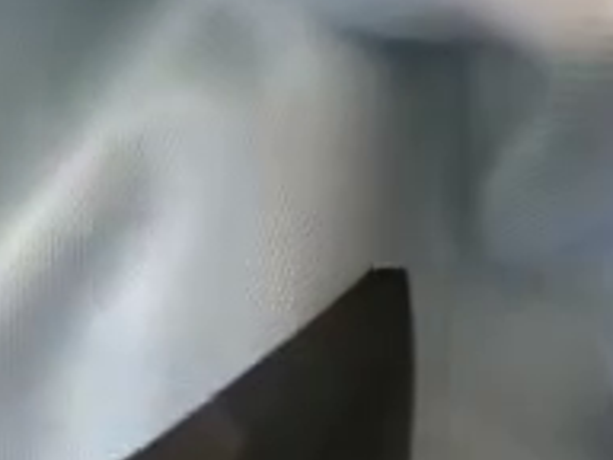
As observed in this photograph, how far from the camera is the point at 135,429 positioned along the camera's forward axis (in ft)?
0.376

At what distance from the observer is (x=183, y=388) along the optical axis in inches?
4.39

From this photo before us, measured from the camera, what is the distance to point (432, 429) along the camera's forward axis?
112mm

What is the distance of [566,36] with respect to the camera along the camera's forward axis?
0.090 m

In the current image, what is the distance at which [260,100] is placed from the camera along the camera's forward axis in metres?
0.108

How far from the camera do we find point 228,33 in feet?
0.363

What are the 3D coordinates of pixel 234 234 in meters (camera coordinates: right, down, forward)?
(-0.007, 0.000, 0.109)

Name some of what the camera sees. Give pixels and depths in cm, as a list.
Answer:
- blue towel [544,394]: 10.9 cm

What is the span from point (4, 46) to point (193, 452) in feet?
0.223

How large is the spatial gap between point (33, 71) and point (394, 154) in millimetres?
43

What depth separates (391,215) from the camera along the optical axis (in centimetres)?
10.9

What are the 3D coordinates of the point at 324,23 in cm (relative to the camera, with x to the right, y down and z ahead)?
(0.2, -2.1, 10.5)

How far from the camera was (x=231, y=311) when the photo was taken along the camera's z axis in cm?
10.9

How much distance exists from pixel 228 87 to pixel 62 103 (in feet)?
0.072

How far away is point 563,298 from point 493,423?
16 mm
